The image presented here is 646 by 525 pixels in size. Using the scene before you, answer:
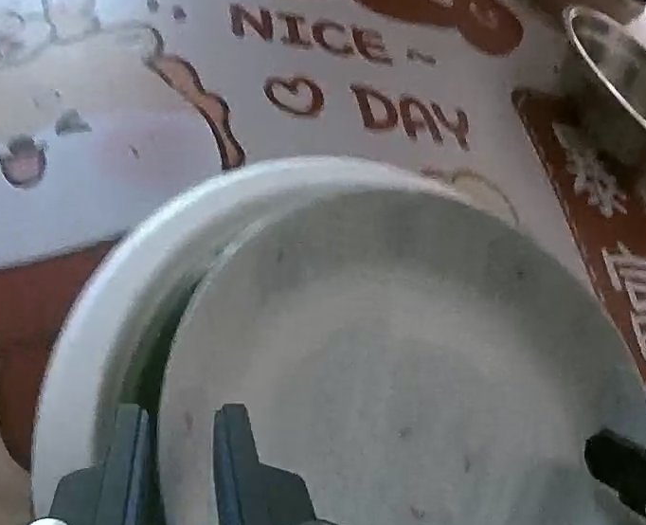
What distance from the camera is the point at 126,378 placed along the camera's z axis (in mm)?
149

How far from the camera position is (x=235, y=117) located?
0.247 metres

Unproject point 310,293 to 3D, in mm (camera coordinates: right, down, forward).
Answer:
(-4, 10, 181)

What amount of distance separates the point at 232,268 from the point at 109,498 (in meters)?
0.083

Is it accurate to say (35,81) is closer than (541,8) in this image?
Yes

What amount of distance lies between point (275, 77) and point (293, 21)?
2.26 inches

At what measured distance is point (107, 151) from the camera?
0.697 feet

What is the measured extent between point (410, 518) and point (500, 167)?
195mm

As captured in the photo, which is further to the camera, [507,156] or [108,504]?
[507,156]

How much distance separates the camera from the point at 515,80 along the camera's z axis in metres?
0.364

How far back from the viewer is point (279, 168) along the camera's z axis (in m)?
0.210

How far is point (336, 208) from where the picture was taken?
185mm

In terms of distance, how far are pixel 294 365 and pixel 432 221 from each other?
2.83 inches

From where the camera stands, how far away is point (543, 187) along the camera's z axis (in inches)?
12.02

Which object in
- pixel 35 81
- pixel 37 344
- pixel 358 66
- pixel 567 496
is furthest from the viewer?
pixel 358 66

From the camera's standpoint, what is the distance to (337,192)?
0.608ft

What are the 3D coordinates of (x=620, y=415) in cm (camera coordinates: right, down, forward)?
(11.4, 5.4, 19.2)

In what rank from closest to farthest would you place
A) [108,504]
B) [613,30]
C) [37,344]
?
[108,504] < [37,344] < [613,30]

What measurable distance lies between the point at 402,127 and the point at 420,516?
0.608ft

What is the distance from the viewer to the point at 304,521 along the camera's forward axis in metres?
0.087

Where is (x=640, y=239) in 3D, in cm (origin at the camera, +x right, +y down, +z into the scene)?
(20.0, -1.5, 32.3)

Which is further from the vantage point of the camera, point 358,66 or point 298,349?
point 358,66

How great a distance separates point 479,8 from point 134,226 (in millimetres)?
343
